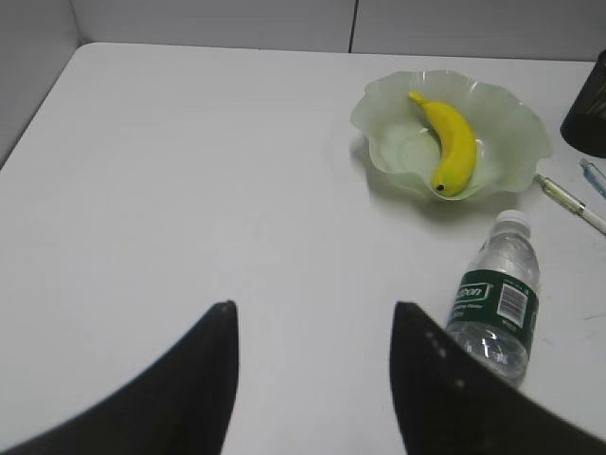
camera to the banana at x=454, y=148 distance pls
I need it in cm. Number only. 50.2
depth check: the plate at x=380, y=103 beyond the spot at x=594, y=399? yes
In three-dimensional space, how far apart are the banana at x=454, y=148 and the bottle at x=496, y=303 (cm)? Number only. 20.4
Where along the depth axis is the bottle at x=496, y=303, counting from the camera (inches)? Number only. 13.8
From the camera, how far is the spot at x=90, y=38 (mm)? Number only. 690
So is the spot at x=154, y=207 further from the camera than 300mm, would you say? yes
